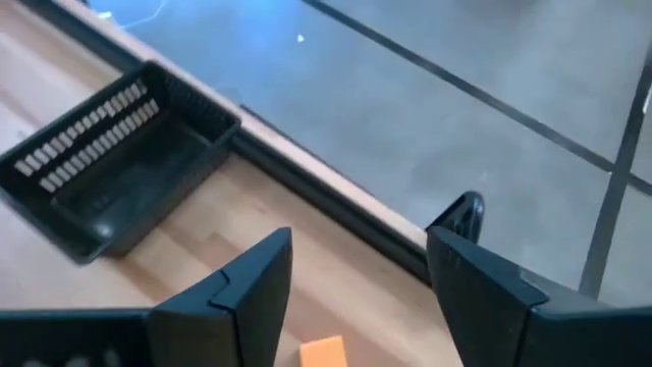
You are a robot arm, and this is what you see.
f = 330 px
how much further forward from the jaw tips to the black slotted plastic bin at (x=100, y=173)
I need it in m. -> 0.187 m.
How far is the black slotted plastic bin at (x=100, y=173) laterally from where the fingertips are? I need it in m. -> Left 0.224 m.
